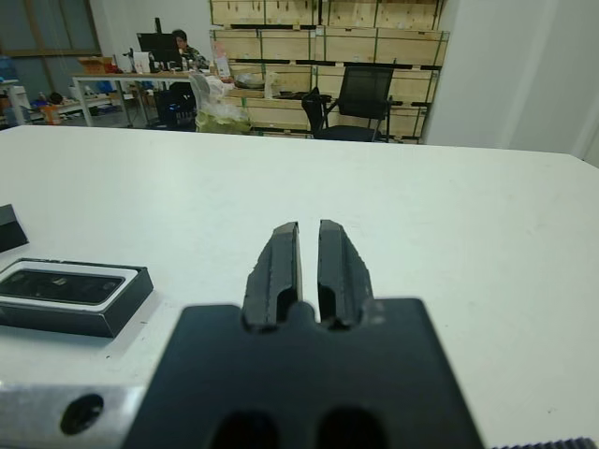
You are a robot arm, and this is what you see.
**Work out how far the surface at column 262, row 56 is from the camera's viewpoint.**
Around 3006 mm.

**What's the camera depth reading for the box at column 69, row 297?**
About 181 mm from the camera.

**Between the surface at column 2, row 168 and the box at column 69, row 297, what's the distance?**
481 mm or so.

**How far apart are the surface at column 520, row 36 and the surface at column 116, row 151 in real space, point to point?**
They're about 2981 mm apart.

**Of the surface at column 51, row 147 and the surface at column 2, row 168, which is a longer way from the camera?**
The surface at column 51, row 147 is further.

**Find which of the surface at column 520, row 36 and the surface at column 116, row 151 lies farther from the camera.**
Looks like the surface at column 520, row 36.

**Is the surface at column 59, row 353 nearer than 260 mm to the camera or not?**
Yes

